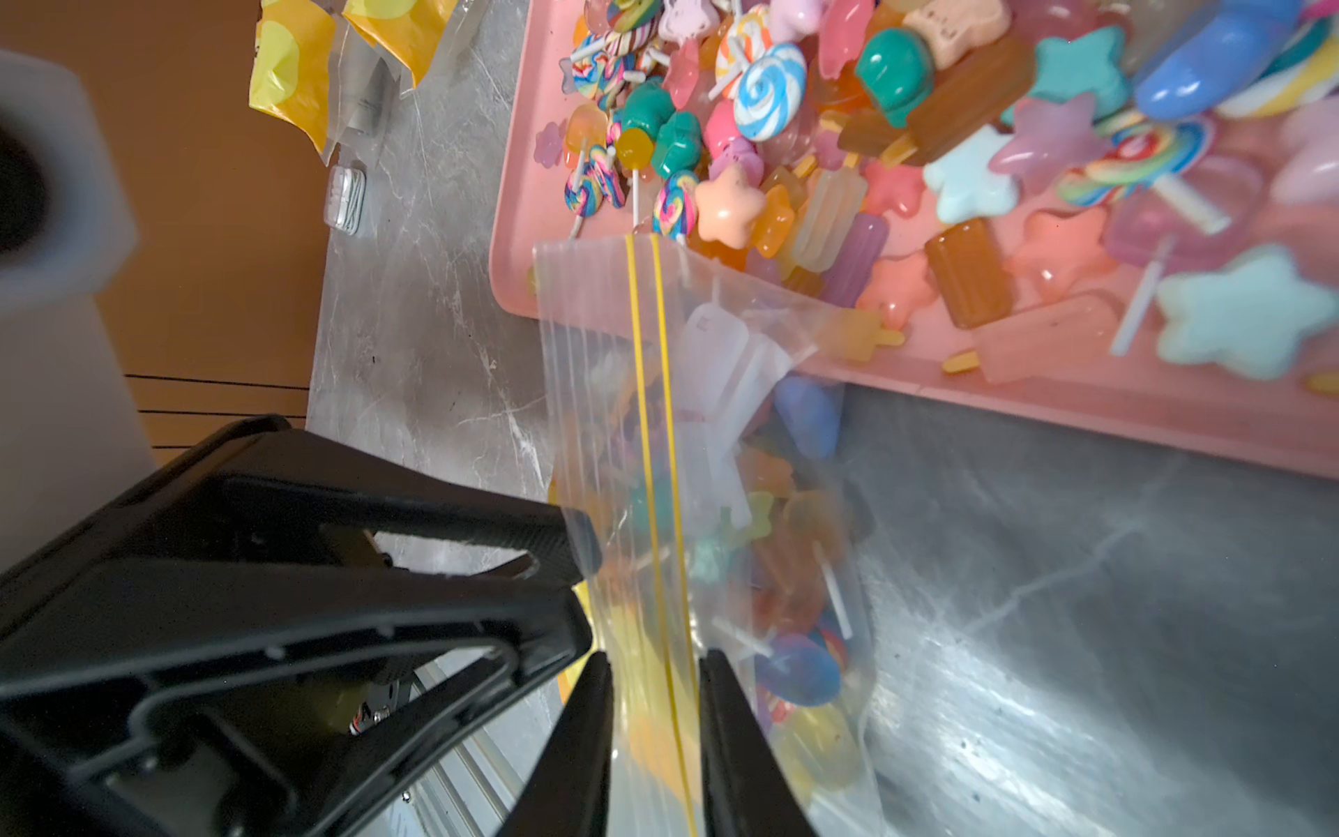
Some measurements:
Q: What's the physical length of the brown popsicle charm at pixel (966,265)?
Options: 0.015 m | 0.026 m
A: 0.026 m
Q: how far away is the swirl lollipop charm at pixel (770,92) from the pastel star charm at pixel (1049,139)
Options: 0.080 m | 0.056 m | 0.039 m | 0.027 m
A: 0.080 m
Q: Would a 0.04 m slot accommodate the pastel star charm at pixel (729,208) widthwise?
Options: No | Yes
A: Yes
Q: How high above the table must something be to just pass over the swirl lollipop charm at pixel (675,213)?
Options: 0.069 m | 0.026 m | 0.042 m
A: 0.026 m
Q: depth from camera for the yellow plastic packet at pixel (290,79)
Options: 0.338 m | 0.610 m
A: 0.338 m
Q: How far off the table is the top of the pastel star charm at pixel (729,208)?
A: 0.031 m
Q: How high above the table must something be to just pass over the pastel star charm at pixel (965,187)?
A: 0.017 m
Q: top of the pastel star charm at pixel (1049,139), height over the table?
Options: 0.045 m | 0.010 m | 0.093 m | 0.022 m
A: 0.022 m
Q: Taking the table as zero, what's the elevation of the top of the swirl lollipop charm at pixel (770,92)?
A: 0.022 m
